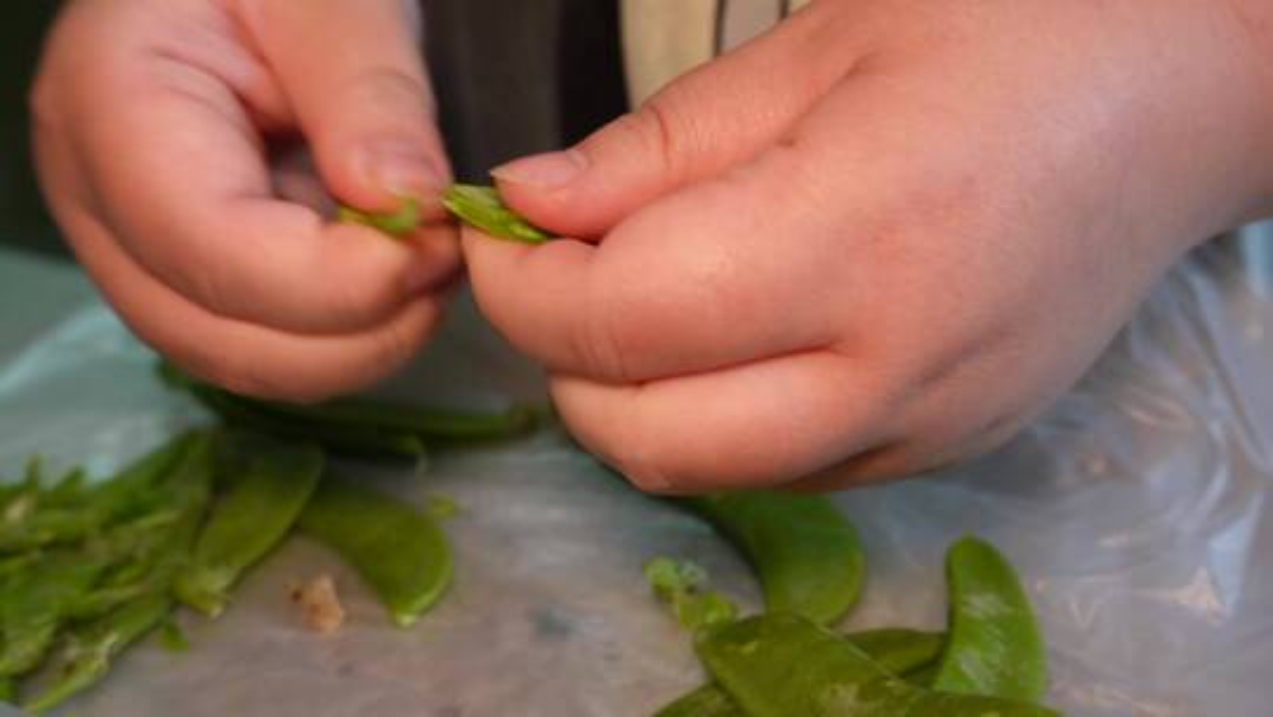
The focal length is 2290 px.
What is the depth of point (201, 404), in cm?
47.4
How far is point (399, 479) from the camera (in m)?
0.450
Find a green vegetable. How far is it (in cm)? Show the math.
Pixel: (354, 421)
Edge pixels: (161, 373), (533, 425)
Span in the image = sqrt((533 - 161)^2 + (425 - 373)^2) = 376 px
Real span: about 7.5 cm
Depth = focal length * real span / span in the image = 2290 * 7.5 / 376 = 45.7 cm
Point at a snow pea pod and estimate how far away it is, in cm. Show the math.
Pixel: (309, 428)
Edge pixels: (192, 395), (423, 454)
Span in the image = sqrt((423 - 192)^2 + (454 - 395)^2) = 238 px
Real span: about 4.7 cm
Depth = focal length * real span / span in the image = 2290 * 4.7 / 238 = 45.2 cm
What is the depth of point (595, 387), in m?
0.353
